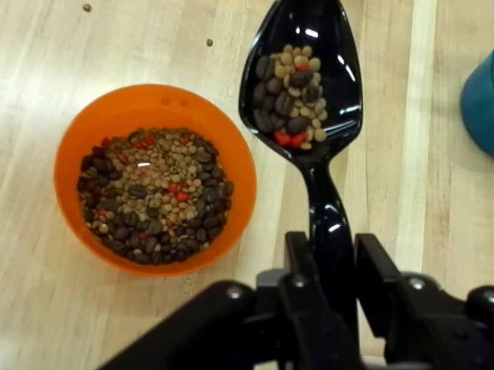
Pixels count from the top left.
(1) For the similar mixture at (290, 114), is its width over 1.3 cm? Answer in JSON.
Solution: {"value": true}
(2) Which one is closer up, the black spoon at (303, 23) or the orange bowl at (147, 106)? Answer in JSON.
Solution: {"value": "black spoon"}
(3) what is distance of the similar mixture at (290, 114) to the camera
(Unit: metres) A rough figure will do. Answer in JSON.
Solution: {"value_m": 0.17}
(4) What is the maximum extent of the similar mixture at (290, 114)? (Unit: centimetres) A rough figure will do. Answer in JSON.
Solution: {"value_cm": 4}
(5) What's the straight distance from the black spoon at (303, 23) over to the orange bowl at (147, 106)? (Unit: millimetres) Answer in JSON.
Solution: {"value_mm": 147}
